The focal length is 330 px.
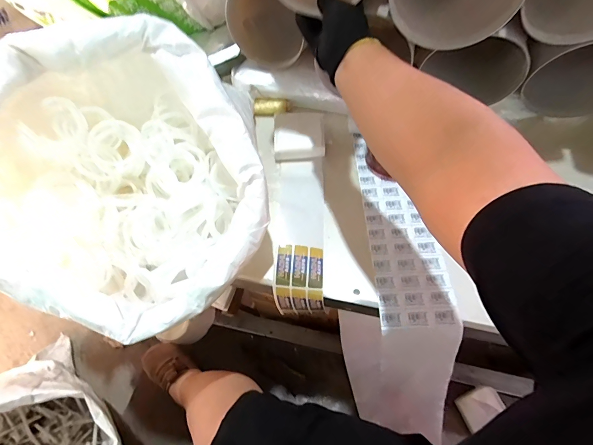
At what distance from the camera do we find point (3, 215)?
0.388 meters

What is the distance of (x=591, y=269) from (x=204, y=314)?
33.73 inches

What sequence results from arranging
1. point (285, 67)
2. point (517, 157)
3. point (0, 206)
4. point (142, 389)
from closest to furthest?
point (517, 157) < point (0, 206) < point (285, 67) < point (142, 389)

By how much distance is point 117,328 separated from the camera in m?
0.379

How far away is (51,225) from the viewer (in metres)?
0.421

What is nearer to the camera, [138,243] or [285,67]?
[138,243]

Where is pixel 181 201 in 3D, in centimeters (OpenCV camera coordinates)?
(-16.7, -3.1, 48.4)

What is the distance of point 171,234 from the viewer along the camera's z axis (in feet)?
1.588

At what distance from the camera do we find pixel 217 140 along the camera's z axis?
1.434 ft

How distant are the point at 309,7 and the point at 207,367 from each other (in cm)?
80.7

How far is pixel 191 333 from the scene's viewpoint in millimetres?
873

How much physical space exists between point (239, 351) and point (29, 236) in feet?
1.968

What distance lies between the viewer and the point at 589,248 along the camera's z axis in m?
0.181

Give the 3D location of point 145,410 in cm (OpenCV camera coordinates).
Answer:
(-37.1, 46.4, 81.4)

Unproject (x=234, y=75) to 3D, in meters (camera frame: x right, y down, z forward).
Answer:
(-0.127, -0.301, 0.684)

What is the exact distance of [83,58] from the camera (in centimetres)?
42.3

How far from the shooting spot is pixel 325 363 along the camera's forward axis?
84.8 cm

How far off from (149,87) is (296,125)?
0.254 metres

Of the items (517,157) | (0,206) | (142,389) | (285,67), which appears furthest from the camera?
(142,389)

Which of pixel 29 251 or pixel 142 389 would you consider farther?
pixel 142 389

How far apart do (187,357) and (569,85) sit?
3.195ft

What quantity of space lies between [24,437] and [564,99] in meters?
1.267

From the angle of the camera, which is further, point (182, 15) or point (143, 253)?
point (182, 15)
